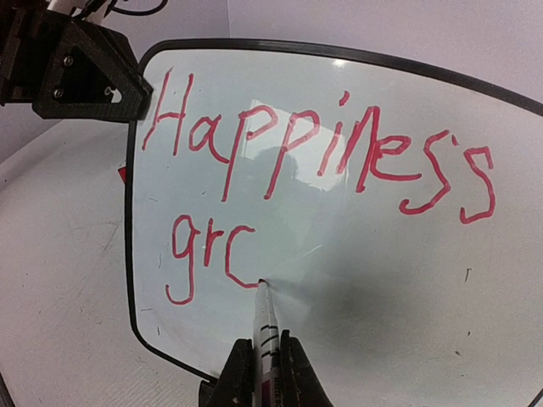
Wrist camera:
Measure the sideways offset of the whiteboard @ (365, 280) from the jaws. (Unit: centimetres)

4.4 to the right

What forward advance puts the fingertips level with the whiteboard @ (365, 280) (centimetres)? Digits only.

3.6

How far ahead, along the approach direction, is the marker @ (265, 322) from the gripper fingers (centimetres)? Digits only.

0.9

